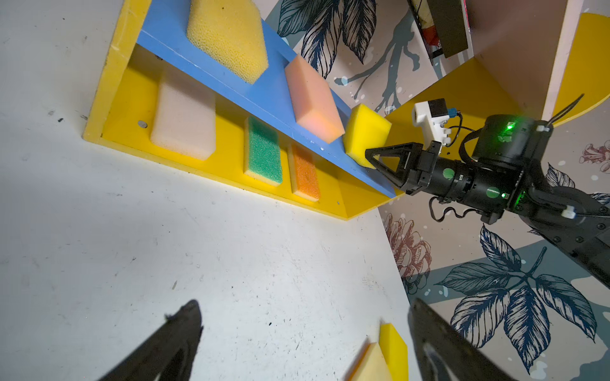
To line the white sponge seen at (x=183, y=132) up with the gripper, the robot's other arm would have to move it in this image to the right.
the depth move for the yellow sponge seen at (x=225, y=27) to reach the green sponge seen at (x=261, y=155), relative to the camera, is farther
With respect to the white sponge seen at (x=183, y=132), the orange sponge seen at (x=316, y=114) is positioned to the right in the frame.
